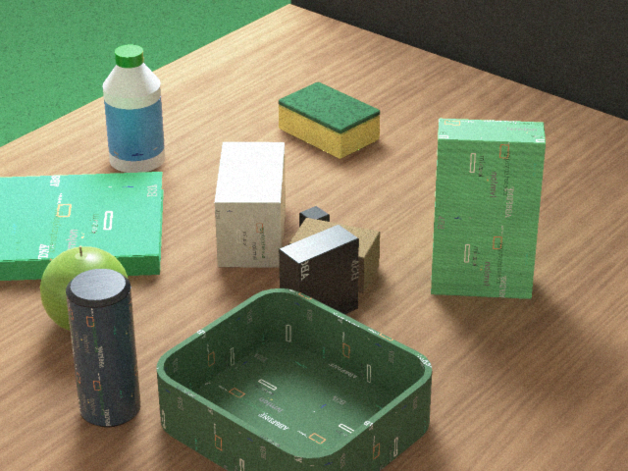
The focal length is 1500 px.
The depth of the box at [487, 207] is 139 centimeters.
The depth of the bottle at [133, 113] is 160 centimeters.
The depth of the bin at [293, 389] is 132 centimeters.
